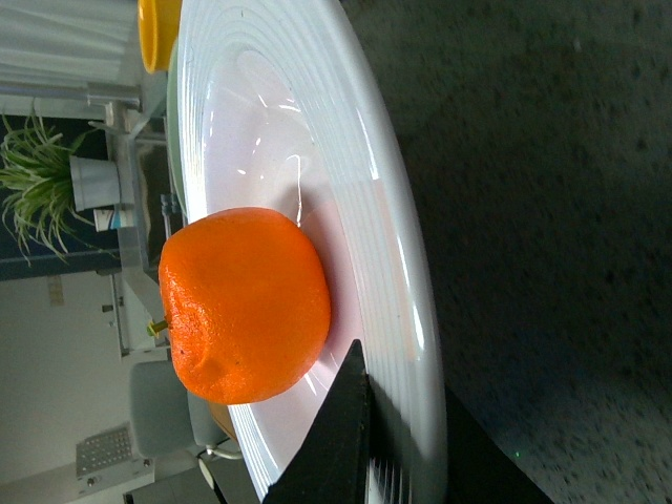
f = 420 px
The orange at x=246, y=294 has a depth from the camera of 13.5cm.
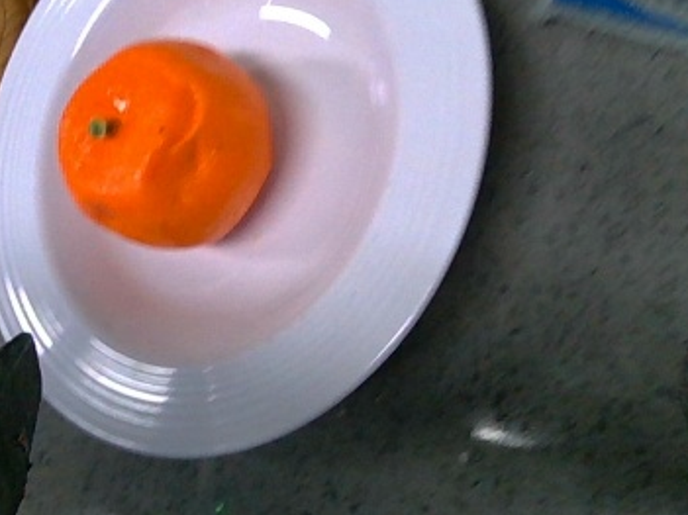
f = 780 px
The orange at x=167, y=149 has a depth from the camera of 24.6cm.
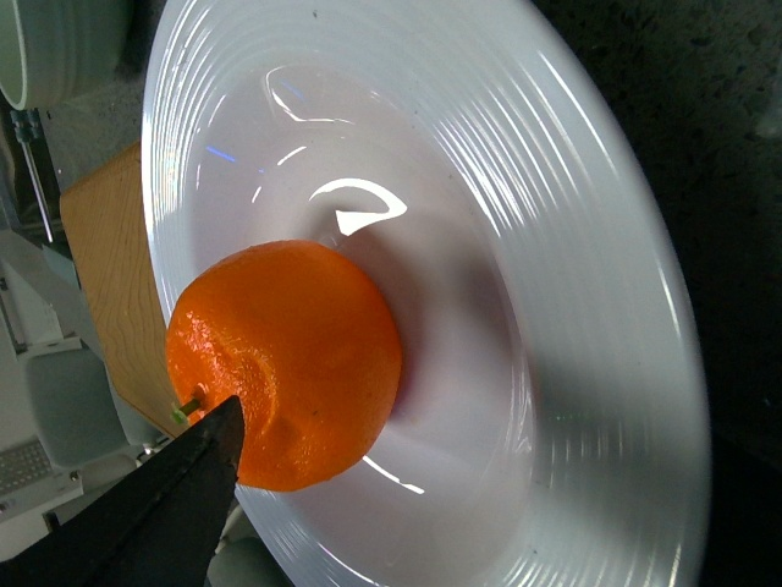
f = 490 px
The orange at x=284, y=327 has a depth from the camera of 12.1cm.
